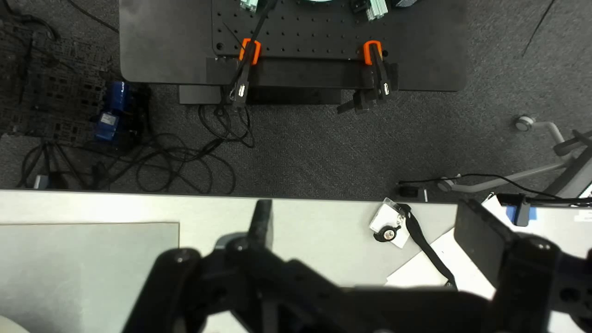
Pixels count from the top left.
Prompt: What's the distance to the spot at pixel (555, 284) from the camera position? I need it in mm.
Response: 95

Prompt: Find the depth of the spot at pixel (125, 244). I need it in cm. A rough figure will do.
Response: 59

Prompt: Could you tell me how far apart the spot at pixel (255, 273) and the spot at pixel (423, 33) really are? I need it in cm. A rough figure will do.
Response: 63

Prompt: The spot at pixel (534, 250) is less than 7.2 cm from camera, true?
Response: no

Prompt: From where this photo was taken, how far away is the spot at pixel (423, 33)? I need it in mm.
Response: 614

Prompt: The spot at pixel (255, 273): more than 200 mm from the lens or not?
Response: no

